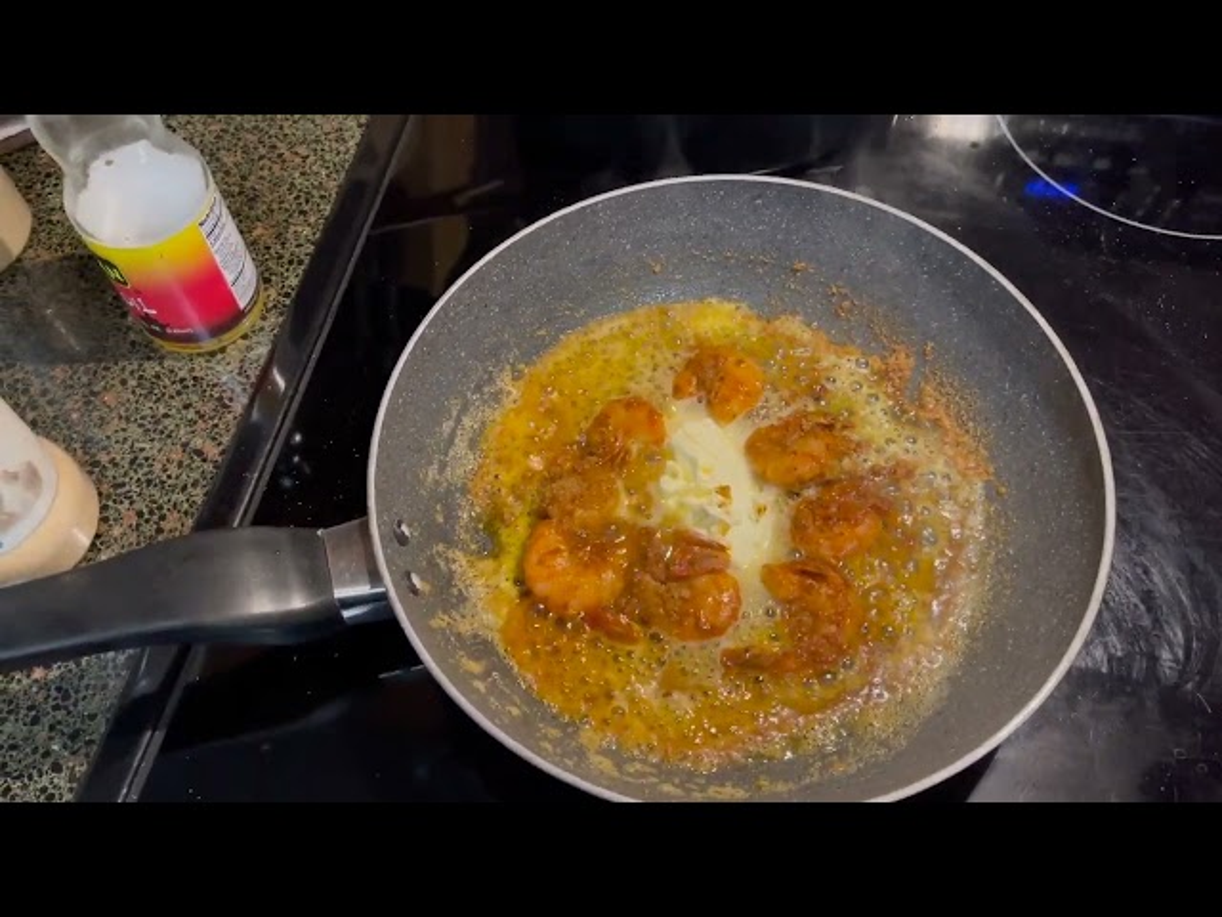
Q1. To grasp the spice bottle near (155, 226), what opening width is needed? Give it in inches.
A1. 2.1 in

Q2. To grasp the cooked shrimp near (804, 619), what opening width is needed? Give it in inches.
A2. 1.6 in

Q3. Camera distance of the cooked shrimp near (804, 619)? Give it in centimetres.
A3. 58.3 cm

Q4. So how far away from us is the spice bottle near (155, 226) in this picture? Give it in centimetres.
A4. 60.6 cm

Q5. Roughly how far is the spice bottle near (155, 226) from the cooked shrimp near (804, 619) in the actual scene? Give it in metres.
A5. 0.283 m

